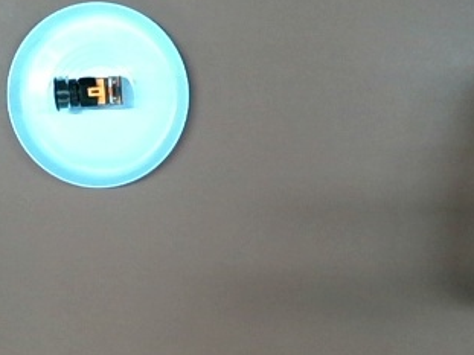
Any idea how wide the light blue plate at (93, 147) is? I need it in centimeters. Best guess: 18.3 centimetres.
